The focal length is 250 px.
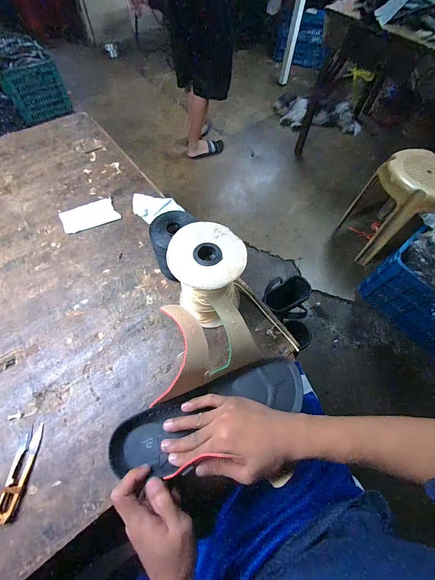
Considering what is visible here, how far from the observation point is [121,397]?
1.239ft

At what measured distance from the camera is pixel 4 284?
45.9cm

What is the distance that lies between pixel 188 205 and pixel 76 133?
2.816 ft

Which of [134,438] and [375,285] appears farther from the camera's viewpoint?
[375,285]

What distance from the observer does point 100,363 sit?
40.0cm

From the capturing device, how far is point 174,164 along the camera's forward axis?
166.3cm

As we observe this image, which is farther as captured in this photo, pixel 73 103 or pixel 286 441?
pixel 73 103

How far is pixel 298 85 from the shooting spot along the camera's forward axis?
2151mm

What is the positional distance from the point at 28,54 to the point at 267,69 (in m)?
1.653

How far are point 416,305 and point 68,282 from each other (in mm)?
1236

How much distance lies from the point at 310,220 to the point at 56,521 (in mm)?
1506

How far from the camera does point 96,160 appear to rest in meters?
0.621

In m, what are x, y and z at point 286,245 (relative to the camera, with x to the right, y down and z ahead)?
(0.372, -0.243, 1.377)

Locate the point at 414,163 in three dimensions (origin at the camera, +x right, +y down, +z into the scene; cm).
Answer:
(80.8, -52.1, 104.5)

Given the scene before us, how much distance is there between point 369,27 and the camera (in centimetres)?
109.4

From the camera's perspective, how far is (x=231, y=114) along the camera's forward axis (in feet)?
6.230

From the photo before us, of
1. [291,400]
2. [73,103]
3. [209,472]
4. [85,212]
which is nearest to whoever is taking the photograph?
[209,472]

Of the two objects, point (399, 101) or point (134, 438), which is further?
point (399, 101)

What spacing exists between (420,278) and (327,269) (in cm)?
41.1

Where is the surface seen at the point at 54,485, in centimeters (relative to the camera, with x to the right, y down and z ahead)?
(-20.7, 24.8, 32.3)

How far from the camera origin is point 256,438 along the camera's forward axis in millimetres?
297

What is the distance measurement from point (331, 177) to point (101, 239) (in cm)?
152.1

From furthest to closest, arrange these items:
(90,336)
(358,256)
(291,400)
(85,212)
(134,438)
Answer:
1. (358,256)
2. (85,212)
3. (90,336)
4. (291,400)
5. (134,438)
